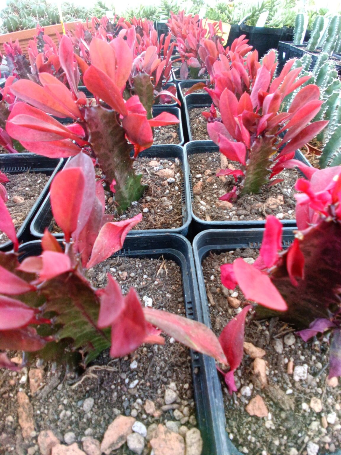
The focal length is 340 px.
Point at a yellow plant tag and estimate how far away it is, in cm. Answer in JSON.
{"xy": [219, 33], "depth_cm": 43.9}
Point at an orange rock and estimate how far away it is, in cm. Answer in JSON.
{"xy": [25, 415], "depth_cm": 14.3}
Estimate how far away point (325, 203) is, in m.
0.11
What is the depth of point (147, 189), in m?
0.23
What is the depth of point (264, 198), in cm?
22.7
